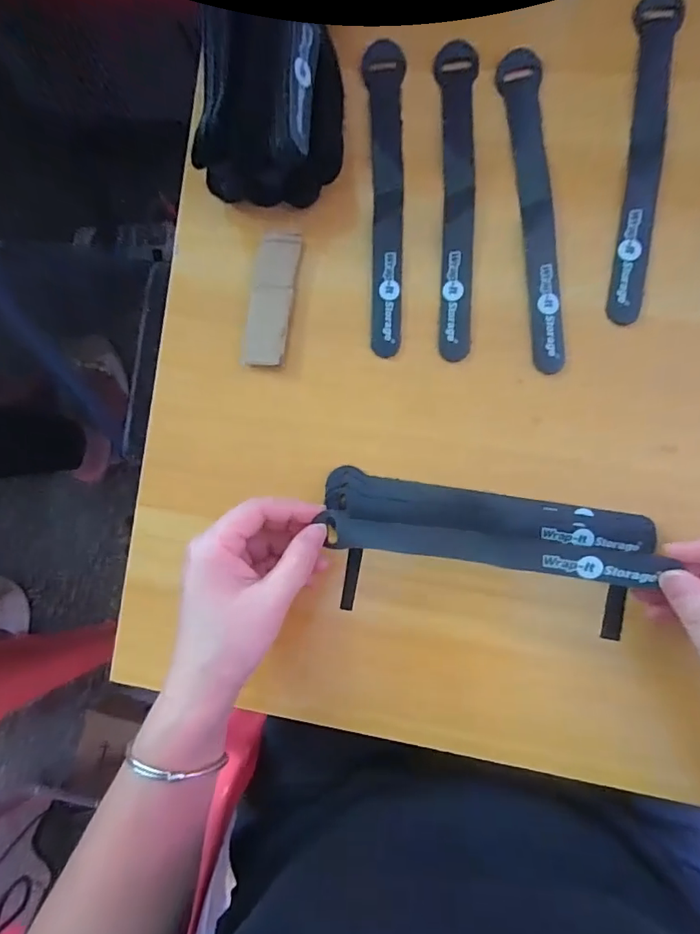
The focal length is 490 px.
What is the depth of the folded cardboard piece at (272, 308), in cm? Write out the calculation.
Edges: (282, 233), (259, 368)
Physical size ≈ 9.2 cm
Size in the image = sqrt((282 - 259)^2 + (368 - 233)^2) = 137 px
Distance = focal length * physical size / size in the image = 490 * 9.2 / 137 = 32.9 cm
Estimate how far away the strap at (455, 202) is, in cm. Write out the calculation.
Edges: (457, 40), (455, 362)
Physical size ≈ 21.0 cm
Size in the image = sqrt((457 - 455)^2 + (362 - 40)^2) = 322 px
Distance = focal length * physical size / size in the image = 490 * 21.0 / 322 = 32.0 cm
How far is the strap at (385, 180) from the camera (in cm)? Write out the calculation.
Edges: (383, 40), (381, 357)
Physical size ≈ 21.3 cm
Size in the image = sqrt((383 - 381)^2 + (357 - 40)^2) = 317 px
Distance = focal length * physical size / size in the image = 490 * 21.3 / 317 = 32.9 cm
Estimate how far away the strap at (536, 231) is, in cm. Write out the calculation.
Edges: (516, 50), (546, 375)
Physical size ≈ 20.9 cm
Size in the image = sqrt((546 - 516)^2 + (375 - 50)^2) = 326 px
Distance = focal length * physical size / size in the image = 490 * 20.9 / 326 = 31.4 cm
